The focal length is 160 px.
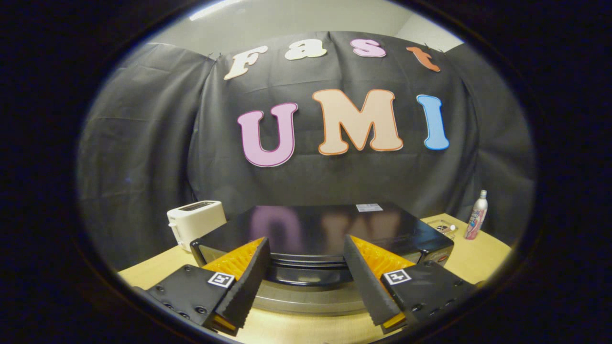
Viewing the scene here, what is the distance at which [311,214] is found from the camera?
28.0cm

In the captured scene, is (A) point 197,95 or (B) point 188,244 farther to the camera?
(A) point 197,95

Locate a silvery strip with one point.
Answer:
(306, 301)

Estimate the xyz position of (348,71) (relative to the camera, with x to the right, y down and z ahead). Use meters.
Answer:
(0.180, -0.569, 0.549)

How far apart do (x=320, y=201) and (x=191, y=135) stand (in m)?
0.85

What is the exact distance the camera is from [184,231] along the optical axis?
32.4 centimetres

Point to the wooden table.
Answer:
(478, 258)

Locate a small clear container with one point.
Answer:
(444, 227)

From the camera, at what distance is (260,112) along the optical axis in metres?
0.64

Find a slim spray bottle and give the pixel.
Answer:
[477, 215]

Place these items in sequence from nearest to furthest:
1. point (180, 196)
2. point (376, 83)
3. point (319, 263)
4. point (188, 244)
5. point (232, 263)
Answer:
1. point (232, 263)
2. point (319, 263)
3. point (188, 244)
4. point (376, 83)
5. point (180, 196)

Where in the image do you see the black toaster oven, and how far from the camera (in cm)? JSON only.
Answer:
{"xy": [325, 224], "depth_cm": 23.1}

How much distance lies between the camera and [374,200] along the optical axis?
1.997ft

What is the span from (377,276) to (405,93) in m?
0.79

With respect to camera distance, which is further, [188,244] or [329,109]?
[329,109]

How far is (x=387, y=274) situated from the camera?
0.07m

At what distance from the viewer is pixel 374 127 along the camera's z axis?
0.56 m

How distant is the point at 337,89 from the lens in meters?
0.56

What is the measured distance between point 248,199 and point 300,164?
0.32m

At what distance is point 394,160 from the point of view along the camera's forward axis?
0.57 meters

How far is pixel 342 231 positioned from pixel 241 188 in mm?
627

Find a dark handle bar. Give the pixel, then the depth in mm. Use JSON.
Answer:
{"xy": [306, 272], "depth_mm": 130}

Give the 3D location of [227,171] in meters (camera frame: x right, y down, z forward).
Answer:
(-0.407, -0.041, 0.704)
